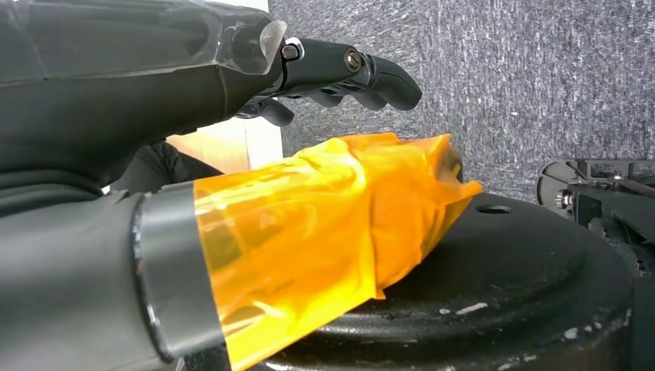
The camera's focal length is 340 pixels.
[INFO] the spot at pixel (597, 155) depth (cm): 43.4
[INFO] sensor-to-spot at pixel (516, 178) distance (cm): 52.3
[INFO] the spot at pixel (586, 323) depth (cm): 4.8
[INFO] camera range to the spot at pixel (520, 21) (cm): 48.9
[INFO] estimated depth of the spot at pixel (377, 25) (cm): 69.9
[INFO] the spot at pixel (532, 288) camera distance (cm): 5.2
